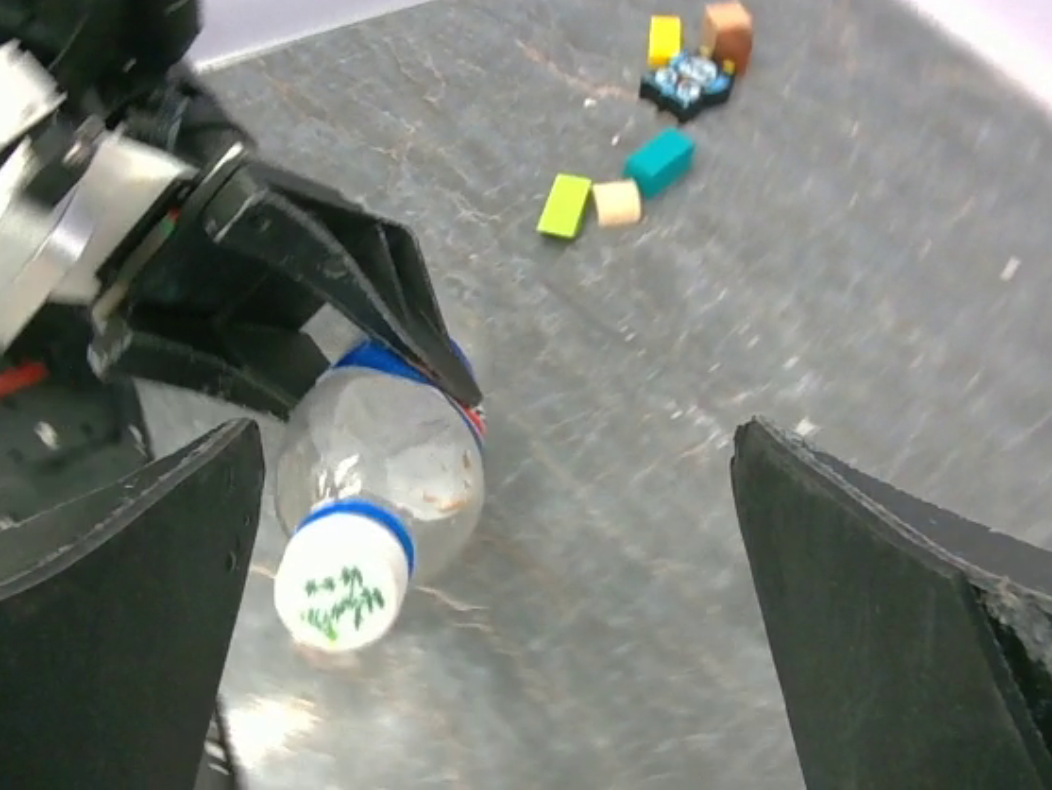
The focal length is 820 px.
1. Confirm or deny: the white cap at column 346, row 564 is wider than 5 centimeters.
no
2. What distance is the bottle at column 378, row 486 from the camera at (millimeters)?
About 224 millimeters from the camera.
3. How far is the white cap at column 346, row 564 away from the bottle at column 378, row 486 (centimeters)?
~3.7 centimeters
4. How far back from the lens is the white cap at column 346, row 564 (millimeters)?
Around 189 millimeters.
